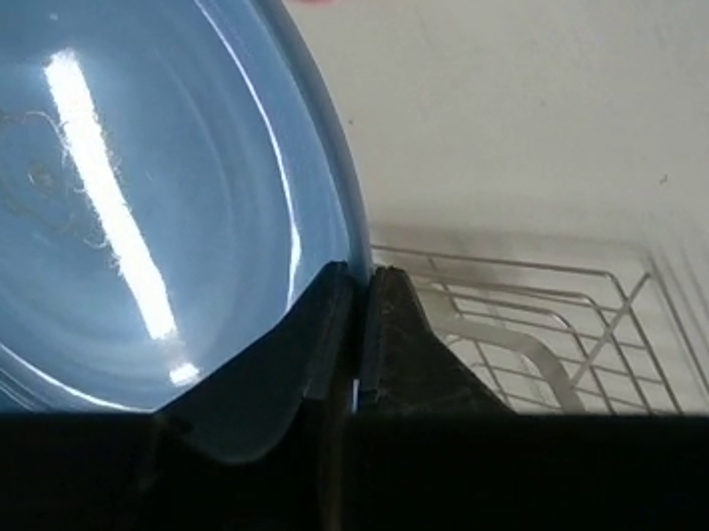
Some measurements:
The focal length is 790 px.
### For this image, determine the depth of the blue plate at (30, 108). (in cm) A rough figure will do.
17

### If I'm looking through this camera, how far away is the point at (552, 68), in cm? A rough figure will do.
43

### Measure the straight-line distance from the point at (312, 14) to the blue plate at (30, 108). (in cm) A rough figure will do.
45

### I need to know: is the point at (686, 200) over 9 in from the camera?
yes

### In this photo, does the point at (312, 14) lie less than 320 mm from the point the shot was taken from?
no

